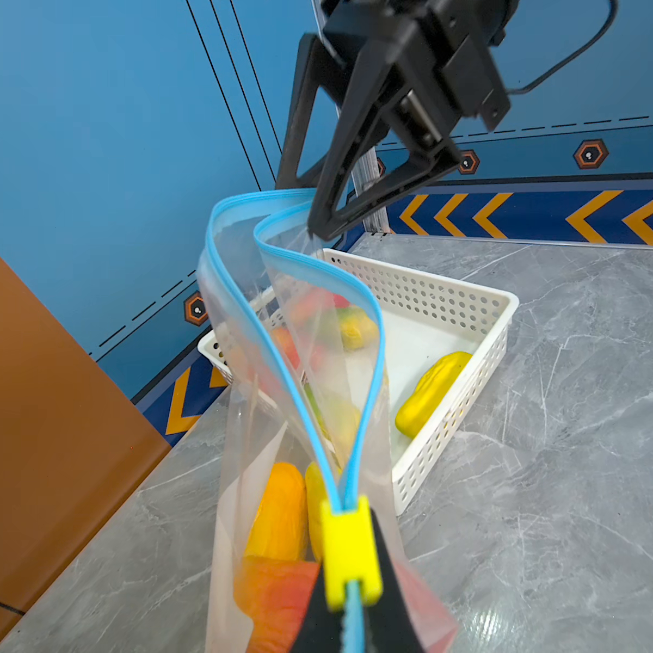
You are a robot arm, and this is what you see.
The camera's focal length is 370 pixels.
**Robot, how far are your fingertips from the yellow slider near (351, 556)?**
2.0 cm

